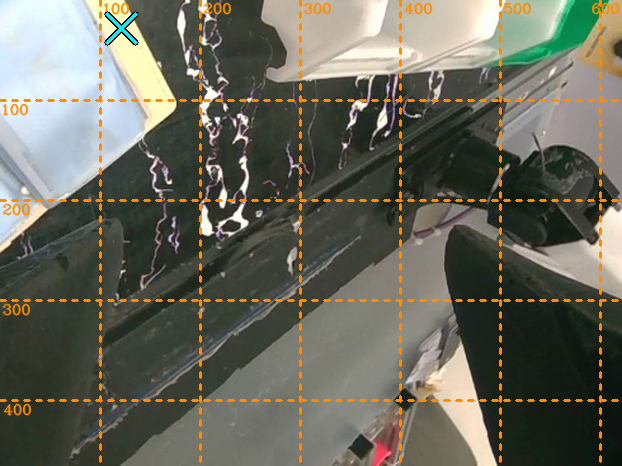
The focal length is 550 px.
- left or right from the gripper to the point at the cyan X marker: left
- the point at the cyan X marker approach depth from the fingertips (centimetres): 11.9
